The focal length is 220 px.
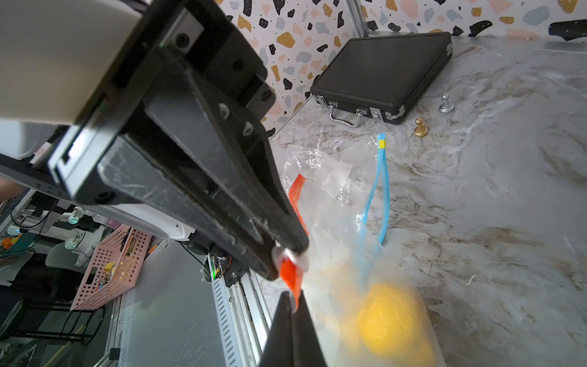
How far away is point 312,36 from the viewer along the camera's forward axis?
28.94 inches

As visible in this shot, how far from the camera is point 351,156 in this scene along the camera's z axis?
1.736 feet

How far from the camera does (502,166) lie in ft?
1.145

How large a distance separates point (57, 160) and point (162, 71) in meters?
0.068

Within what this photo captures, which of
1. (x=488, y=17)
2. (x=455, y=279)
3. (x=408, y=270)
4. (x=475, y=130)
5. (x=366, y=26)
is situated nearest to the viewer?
(x=455, y=279)

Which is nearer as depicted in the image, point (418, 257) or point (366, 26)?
point (418, 257)

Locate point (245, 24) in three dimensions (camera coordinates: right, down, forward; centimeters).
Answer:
(-14.5, -44.4, 64.0)

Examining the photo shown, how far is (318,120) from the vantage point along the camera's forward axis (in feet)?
2.196

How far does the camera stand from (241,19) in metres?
0.630

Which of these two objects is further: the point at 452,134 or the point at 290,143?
the point at 290,143

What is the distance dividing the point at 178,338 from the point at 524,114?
85.1cm

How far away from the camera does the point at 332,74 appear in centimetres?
62.6

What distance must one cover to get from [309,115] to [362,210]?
0.374 meters

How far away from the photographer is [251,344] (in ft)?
1.447

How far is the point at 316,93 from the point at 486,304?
1.857 ft

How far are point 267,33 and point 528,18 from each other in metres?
0.615

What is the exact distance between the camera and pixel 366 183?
47.0 cm

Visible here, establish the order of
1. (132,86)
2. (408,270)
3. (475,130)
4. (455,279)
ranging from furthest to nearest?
(475,130)
(408,270)
(455,279)
(132,86)

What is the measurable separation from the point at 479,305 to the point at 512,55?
1.474 ft

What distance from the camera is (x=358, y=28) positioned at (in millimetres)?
764

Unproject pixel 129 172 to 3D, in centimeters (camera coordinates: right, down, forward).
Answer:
(-6.6, -0.4, 8.7)

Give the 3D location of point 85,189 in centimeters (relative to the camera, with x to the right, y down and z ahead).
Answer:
(-9.1, 0.2, 9.4)

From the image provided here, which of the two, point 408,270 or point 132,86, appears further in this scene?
point 408,270
